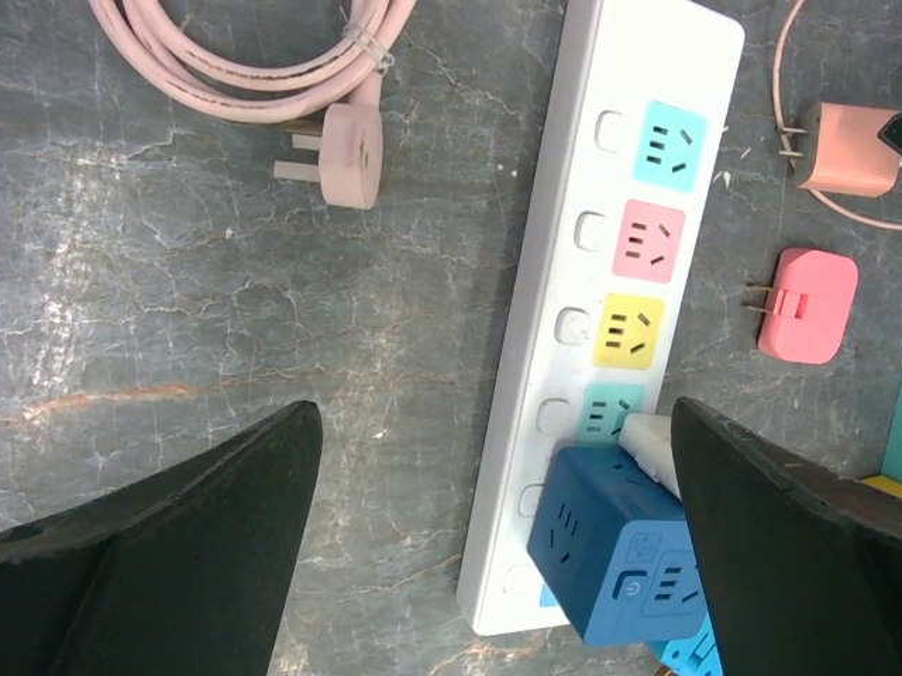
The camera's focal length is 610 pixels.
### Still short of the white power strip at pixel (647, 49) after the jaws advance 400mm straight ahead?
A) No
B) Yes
A

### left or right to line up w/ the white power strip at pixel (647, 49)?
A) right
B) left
A

